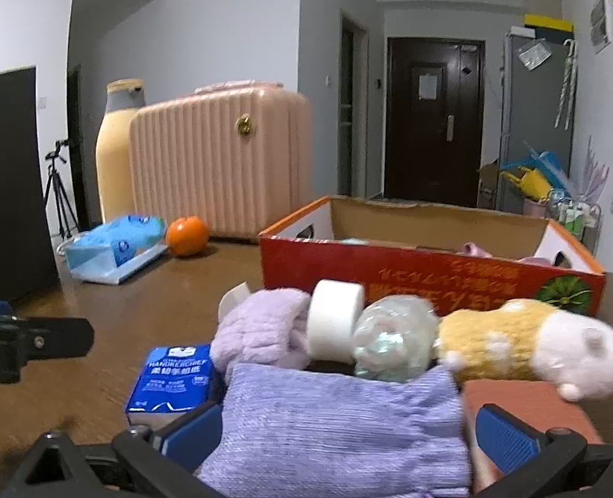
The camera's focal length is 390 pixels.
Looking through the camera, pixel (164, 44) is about 308.7 centimetres away.
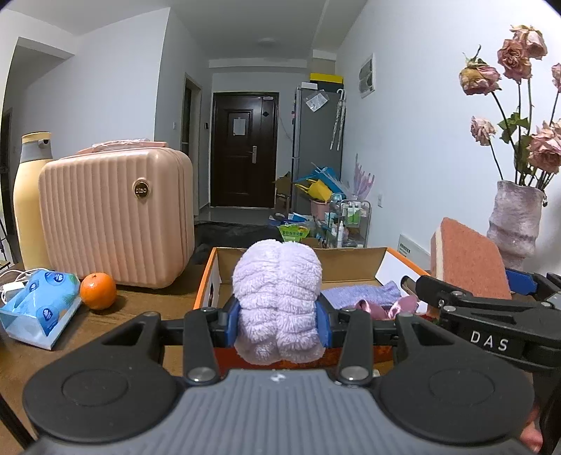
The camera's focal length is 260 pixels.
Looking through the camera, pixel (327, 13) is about 200.1 centimetres away.
